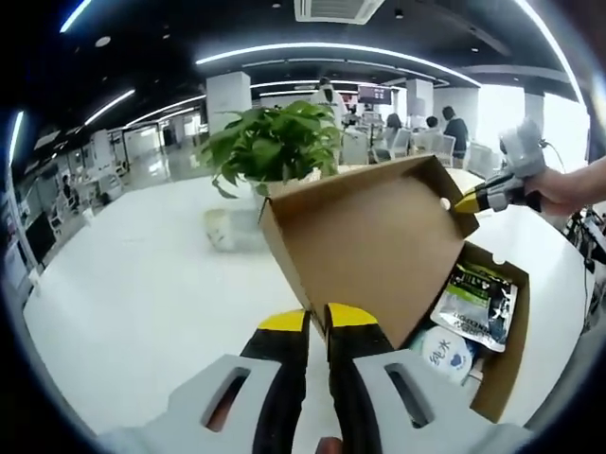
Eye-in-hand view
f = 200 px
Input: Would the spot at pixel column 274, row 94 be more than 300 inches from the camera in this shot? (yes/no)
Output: no
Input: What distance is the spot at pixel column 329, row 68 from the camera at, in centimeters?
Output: 444.3 centimeters
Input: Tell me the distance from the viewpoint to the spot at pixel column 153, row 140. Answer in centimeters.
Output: 402.9 centimeters
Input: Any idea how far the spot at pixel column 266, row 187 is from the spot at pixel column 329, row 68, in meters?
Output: 5.834 meters
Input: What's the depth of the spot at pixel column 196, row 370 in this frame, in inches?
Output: 7.2 inches
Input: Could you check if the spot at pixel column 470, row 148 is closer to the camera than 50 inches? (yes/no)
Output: no
